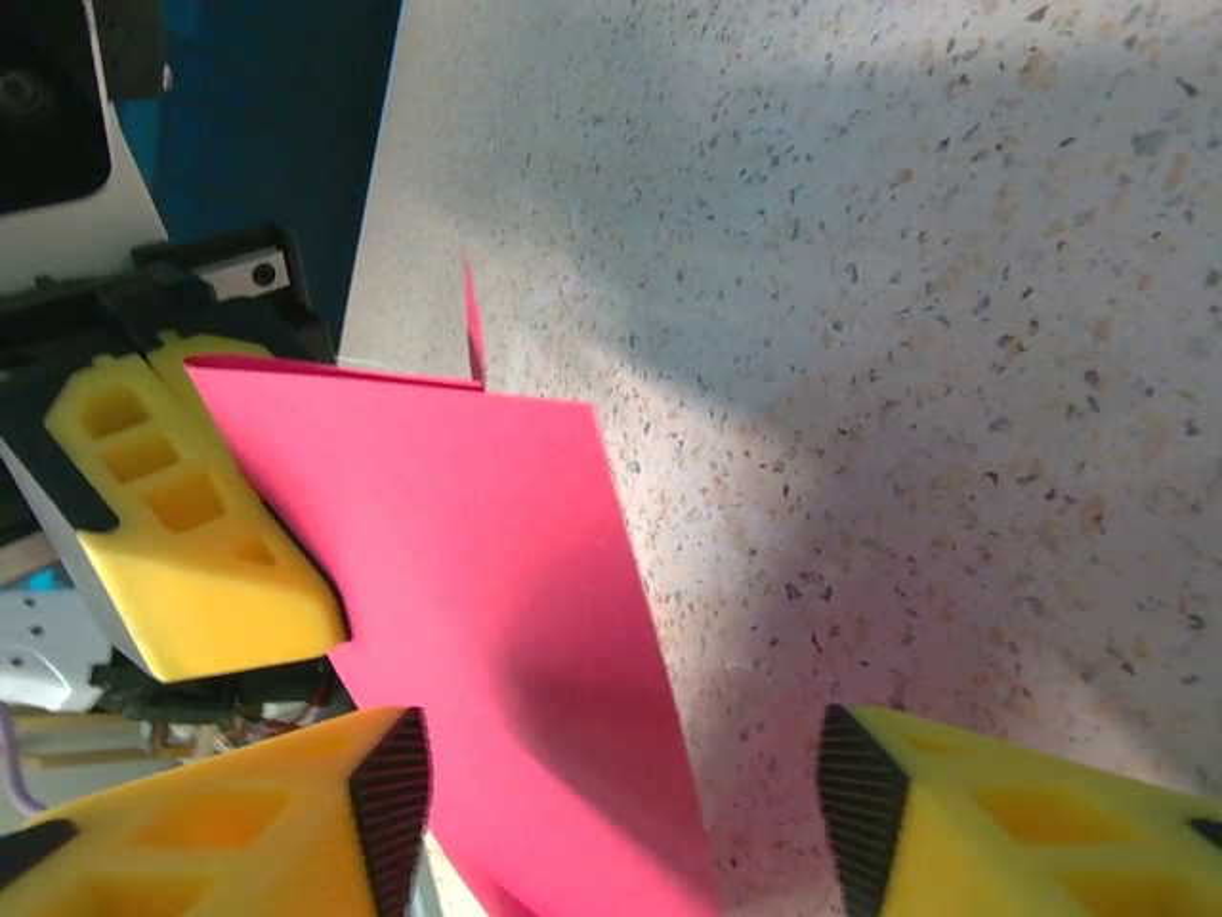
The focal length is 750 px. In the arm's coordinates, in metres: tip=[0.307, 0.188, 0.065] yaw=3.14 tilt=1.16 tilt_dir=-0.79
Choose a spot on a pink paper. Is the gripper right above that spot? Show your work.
Pink paper: pixel (455, 505)
Going straight down, the gripper lands at: (624, 743)
Gap right in the picture ≈ 0.002 m
Gap up in the picture ≈ 0.027 m
Picture right, in the arm's axes = (cos(yaw), sin(yaw)) = (cos(3.14), sin(3.14)) = (-1.000, 0.002)
Picture up, in the arm's axes = (-sin(yaw), cos(yaw)) = (-0.002, -1.000)
Move = gap right · picture right + gap up · picture up = 0.002 · (-1.000, 0.002) + 0.027 · (-0.002, -1.000) = (-0.002, -0.027) m
Target = tip + move = (0.307, 0.188) + (-0.002, -0.027) = (0.305, 0.161) m
Length of the move = √((-0.002)² + (-0.027)²) = 0.027 m
Lined up (within 0.02 m)? 0.027 ≥ 0.02, so no
